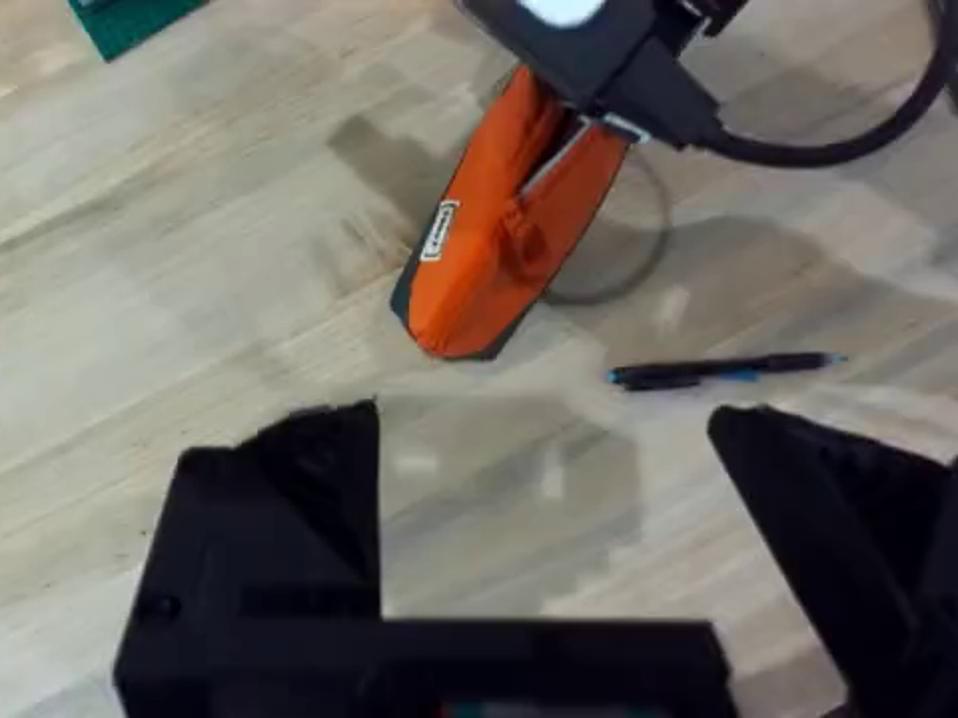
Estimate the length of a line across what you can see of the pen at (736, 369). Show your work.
True size ≈ 14.1 cm
Edge pixels: (609, 380), (836, 362)
Size in pixels = √((836 - 609)² + (380 - 362)²) = 228 px
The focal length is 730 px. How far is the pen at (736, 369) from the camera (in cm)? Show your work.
Distance from the camera = focal length · true size / size in pixels = 730 · 14.1 / 228 = 45.1 cm
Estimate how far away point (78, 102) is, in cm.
48.8
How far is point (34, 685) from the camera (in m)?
0.449
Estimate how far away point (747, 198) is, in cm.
46.7
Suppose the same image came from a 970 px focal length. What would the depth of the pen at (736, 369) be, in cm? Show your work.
Distance from the camera = focal length · true size / size in pixels = 970 · 14.1 / 228 = 60.0 cm
